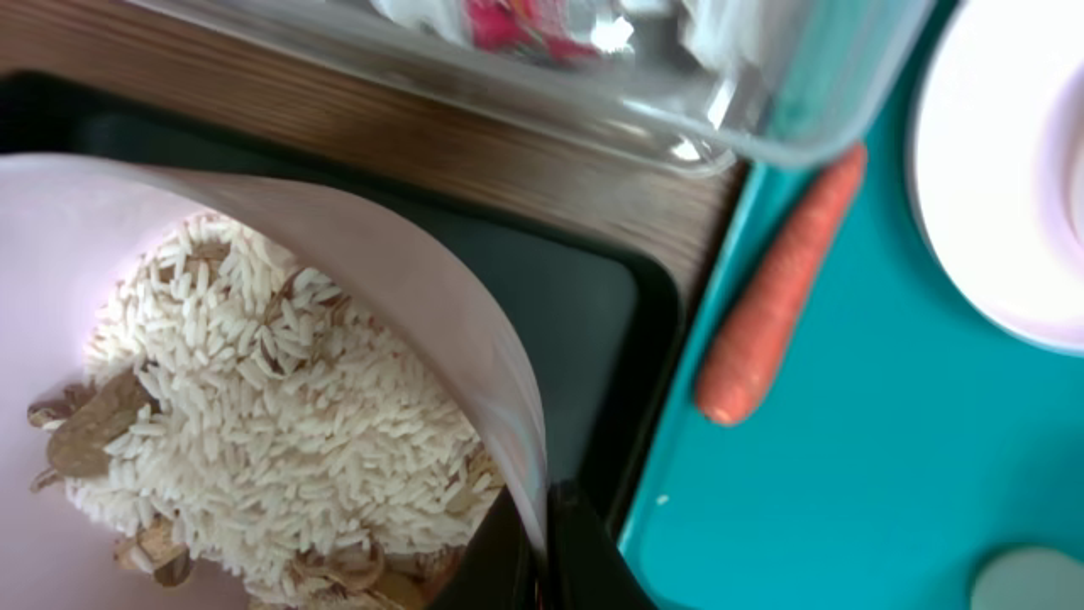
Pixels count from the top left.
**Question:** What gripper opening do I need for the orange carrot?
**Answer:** 1 inch

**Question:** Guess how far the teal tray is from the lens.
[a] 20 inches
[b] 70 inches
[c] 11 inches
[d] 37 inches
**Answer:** c

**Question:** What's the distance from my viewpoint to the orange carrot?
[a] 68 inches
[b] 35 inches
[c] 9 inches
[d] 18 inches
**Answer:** c

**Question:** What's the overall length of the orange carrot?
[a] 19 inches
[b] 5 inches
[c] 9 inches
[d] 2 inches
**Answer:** b

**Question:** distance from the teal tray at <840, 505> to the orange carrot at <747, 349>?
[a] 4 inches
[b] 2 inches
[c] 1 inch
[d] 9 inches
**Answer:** a

